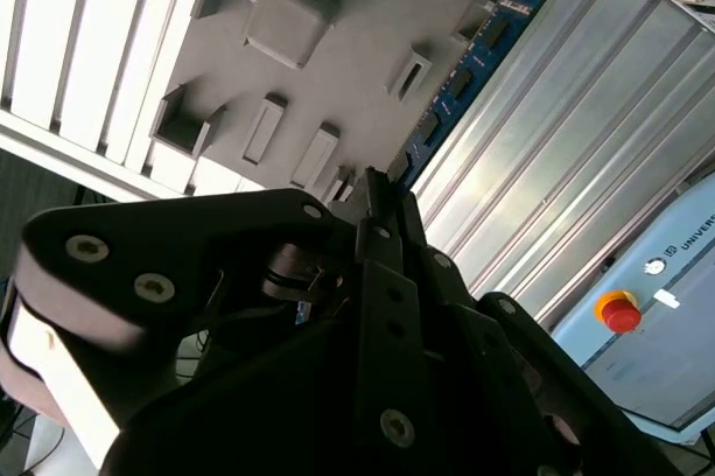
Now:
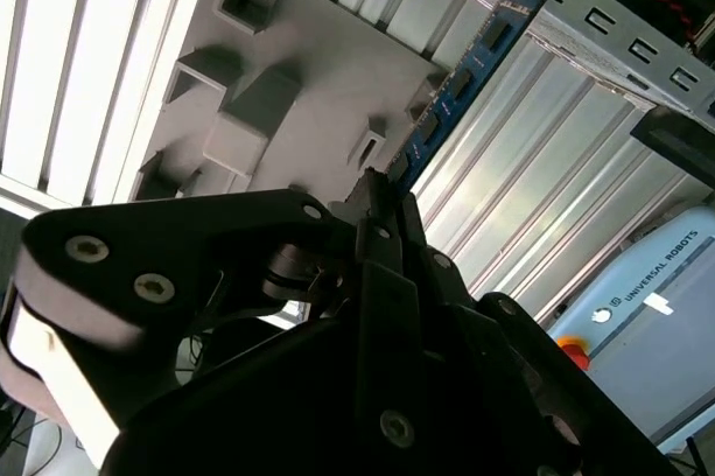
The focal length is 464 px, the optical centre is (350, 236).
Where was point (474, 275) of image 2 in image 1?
[515, 227]
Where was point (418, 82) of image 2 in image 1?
[466, 2]
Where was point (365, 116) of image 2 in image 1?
[408, 42]
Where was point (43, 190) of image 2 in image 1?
[56, 132]
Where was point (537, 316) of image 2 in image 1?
[580, 272]
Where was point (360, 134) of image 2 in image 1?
[403, 61]
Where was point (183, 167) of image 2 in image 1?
[207, 104]
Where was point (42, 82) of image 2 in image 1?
[56, 6]
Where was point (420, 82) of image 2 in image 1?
[469, 2]
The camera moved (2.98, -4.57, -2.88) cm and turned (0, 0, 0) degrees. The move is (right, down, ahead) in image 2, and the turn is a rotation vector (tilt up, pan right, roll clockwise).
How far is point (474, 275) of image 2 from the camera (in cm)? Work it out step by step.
Same point in image 1: (515, 227)
Lens distortion: small
Without the rotation = (515, 227) rotated by (0, 0, 0) degrees = (515, 227)
Parallax in y = 227 - 275 = -48 px
Pixels from centre = 227 - 236 = -9 px
Depth = (focal length * move down - pixels from centre * move ahead) / parallax = (464 * (-4.57) - (-9) * (-2.88)) / (-48) = (-2120.48 - 25.92) / (-48) = -2146.4 / (-48) = 44.7 cm
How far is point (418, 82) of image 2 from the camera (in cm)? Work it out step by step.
Same point in image 1: (466, 2)
Lens distortion: small
Without the rotation = (466, 2) rotated by (0, 0, 0) degrees = (466, 2)
Parallax in y = 2 - 82 = -80 px
Pixels from centre = 2 - 236 = -234 px
Depth = (focal length * move down - pixels from centre * move ahead) / parallax = (464 * (-4.57) - (-234) * (-2.88)) / (-80) = (-2120.48 - 673.92) / (-80) = -2794.4 / (-80) = 34.9 cm
